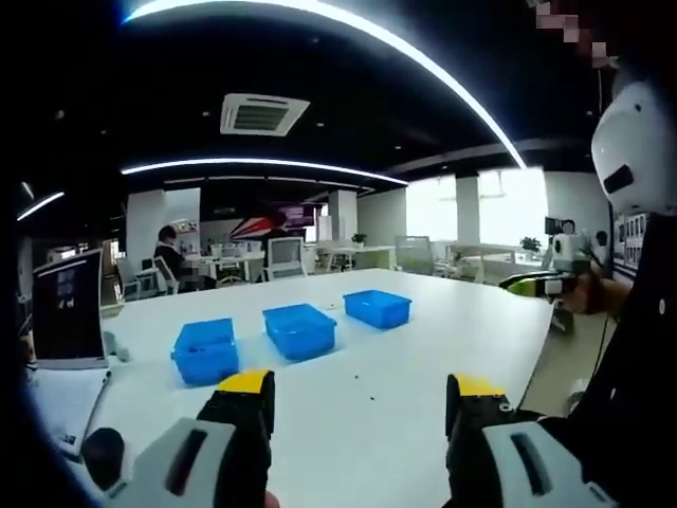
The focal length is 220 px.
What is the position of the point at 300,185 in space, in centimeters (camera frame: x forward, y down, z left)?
(500.7, -214.9, 130.8)

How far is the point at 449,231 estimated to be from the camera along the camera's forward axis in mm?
4618

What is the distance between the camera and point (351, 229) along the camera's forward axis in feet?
17.375

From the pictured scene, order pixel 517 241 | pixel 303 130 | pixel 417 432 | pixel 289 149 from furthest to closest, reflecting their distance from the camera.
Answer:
pixel 517 241, pixel 289 149, pixel 303 130, pixel 417 432

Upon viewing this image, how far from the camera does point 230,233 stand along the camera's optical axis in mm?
4558

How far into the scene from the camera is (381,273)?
1313mm

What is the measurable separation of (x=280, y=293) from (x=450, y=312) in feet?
2.102

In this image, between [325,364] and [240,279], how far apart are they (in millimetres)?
4863

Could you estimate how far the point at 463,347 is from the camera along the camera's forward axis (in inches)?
15.64

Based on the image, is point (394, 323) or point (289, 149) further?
point (289, 149)

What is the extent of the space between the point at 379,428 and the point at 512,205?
15.892ft

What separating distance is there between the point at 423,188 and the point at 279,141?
11.231 feet

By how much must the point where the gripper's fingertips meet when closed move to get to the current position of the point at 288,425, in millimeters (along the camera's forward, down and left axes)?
(92, 132, 78)

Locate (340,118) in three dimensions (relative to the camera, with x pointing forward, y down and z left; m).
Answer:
(2.372, -2.024, 0.192)

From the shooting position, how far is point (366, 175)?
14.655 ft

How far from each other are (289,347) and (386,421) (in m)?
0.222

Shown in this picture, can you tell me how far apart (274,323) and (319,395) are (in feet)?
0.863

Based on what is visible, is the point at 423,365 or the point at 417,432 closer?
the point at 417,432

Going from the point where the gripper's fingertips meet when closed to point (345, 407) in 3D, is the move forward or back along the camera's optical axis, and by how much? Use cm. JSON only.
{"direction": "forward", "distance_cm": 13.2}

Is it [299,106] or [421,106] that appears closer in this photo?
[299,106]

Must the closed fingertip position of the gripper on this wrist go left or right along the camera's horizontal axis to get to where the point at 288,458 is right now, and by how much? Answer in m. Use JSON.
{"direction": "left", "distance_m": 0.066}

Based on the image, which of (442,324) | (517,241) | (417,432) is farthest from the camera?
(517,241)

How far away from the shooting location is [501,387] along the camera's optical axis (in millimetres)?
252

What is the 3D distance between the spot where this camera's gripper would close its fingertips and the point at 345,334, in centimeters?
37.8

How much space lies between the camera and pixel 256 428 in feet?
0.207

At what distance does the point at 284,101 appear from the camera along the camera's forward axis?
5.528 feet

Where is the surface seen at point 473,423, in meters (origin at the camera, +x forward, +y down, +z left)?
(0.061, 0.056, -0.044)
